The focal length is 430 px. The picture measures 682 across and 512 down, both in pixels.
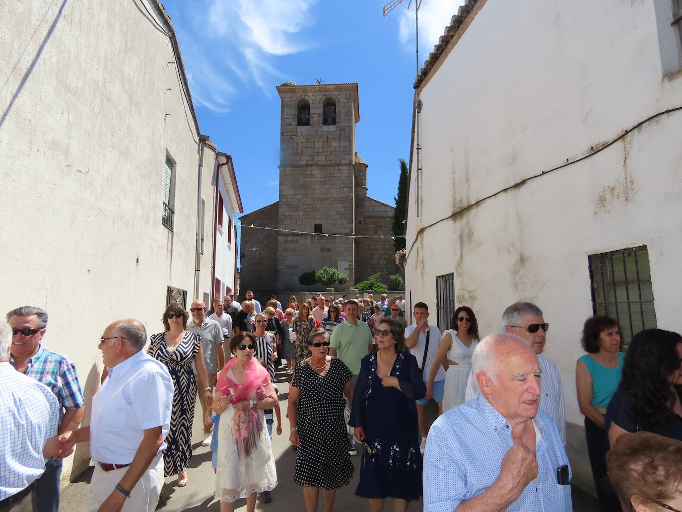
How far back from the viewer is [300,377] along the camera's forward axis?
11.6ft

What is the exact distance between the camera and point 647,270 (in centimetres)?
372

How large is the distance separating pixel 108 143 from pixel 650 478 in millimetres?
5543

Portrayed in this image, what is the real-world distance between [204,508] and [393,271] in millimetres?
24610

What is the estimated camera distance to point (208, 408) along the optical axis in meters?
4.56

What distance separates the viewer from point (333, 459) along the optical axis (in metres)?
3.41

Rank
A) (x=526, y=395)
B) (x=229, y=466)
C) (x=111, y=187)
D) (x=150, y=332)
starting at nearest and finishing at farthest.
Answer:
(x=526, y=395) → (x=229, y=466) → (x=111, y=187) → (x=150, y=332)

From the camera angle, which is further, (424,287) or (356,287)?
(356,287)

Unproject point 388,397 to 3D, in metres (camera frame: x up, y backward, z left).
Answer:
(-1.08, -3.26, -0.36)

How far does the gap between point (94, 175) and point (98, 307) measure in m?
1.47

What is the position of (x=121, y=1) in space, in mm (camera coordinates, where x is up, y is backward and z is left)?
(3138, -5297, 2712)

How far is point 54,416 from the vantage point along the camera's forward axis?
8.00 ft

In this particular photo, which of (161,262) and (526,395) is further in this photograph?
(161,262)

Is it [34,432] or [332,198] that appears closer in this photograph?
[34,432]

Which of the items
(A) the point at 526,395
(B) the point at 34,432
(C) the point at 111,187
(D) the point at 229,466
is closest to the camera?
(A) the point at 526,395

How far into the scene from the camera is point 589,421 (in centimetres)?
304

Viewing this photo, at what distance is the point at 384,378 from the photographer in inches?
129

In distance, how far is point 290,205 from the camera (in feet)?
87.9

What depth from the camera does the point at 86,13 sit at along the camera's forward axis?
4.44 m

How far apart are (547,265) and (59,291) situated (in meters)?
5.09

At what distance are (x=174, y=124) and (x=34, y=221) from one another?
4.72 m

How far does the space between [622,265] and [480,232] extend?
2.51 m

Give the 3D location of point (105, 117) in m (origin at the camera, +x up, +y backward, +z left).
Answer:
(1.59, -4.92, 2.69)
